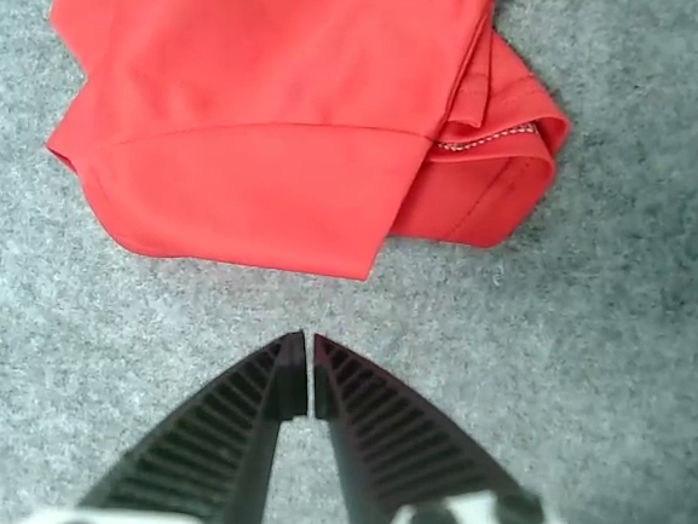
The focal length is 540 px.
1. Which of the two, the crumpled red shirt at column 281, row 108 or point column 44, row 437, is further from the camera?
Point column 44, row 437 is the more distant one.
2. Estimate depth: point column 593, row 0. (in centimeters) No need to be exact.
Estimated at 20 cm.
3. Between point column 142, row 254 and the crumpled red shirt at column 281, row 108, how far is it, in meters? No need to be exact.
Looks like 0.09 m.
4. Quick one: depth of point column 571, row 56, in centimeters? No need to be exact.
It's roughly 20 cm from the lens.
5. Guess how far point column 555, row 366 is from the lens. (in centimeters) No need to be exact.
About 21 cm from the camera.
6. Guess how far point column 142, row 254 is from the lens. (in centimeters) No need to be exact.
It's 23 cm away.
